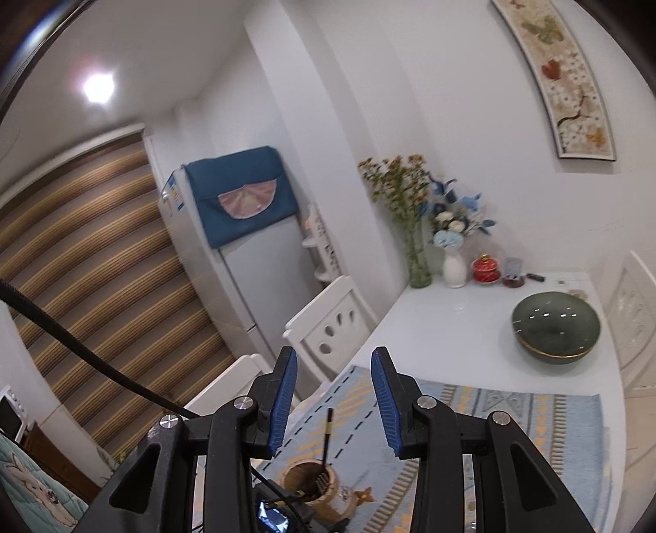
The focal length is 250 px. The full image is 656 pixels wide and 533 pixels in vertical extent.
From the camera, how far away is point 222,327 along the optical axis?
1.406m

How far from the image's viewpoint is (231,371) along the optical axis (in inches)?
23.22

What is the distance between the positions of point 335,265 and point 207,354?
3.718 ft

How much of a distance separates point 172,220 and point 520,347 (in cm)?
152.1

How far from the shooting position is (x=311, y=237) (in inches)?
45.56

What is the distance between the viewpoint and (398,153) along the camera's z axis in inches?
32.91

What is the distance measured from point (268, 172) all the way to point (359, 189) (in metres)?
0.553

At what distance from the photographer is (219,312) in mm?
1274

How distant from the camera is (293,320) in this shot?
727 millimetres

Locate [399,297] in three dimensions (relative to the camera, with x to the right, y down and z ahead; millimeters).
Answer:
(278, 29, 964)

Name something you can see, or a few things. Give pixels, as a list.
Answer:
- wooden holder (314, 486)
- fork (326, 451)

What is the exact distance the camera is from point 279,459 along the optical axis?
18.38 inches

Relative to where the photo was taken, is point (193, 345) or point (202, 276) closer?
point (202, 276)

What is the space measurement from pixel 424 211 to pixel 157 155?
1.660m

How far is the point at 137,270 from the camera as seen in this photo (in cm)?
122.0

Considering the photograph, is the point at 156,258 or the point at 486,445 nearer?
the point at 486,445

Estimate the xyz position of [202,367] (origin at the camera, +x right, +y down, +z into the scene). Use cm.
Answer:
(-87.2, 53.1, 152.5)

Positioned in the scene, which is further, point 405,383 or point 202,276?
point 202,276
